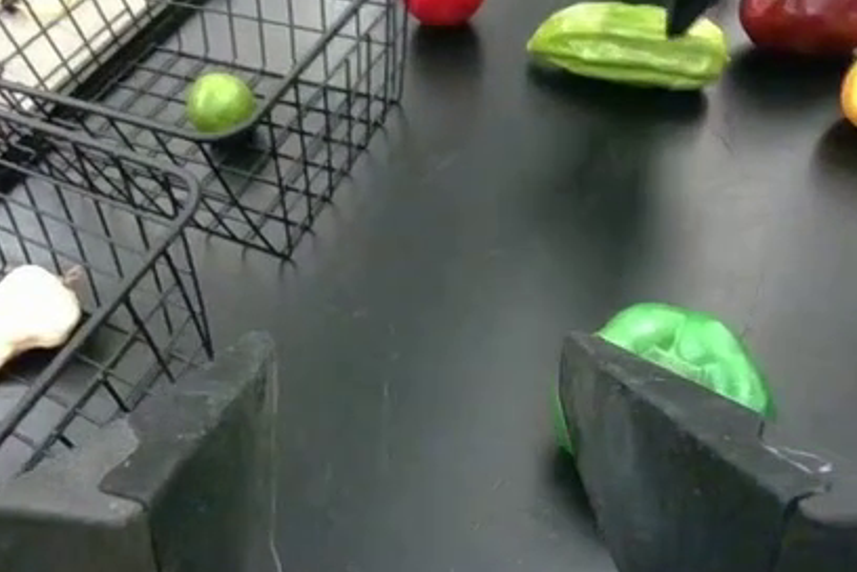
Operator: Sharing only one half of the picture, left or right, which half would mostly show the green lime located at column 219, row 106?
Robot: left
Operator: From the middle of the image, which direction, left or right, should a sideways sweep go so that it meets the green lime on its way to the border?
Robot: left
